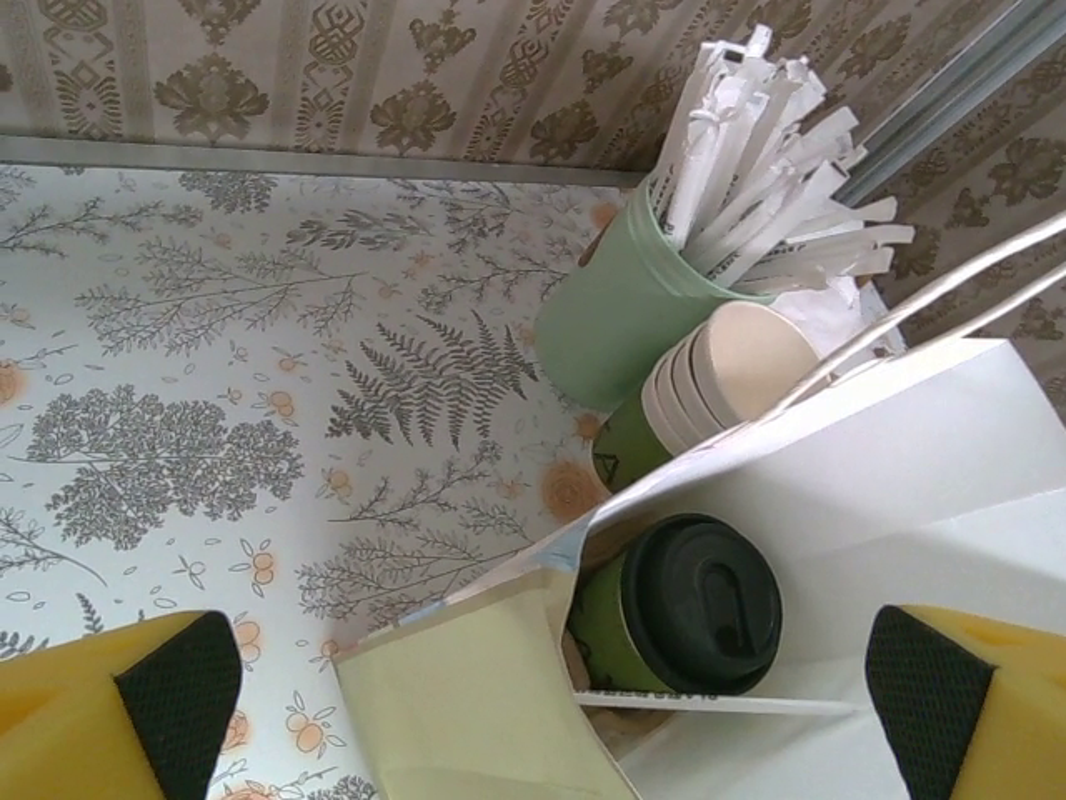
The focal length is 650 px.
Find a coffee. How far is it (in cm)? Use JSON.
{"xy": [675, 605], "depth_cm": 29.2}
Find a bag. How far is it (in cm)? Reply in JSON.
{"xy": [933, 434], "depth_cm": 26.2}
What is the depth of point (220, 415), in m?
0.370
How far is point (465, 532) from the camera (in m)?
0.403
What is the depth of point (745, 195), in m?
0.358
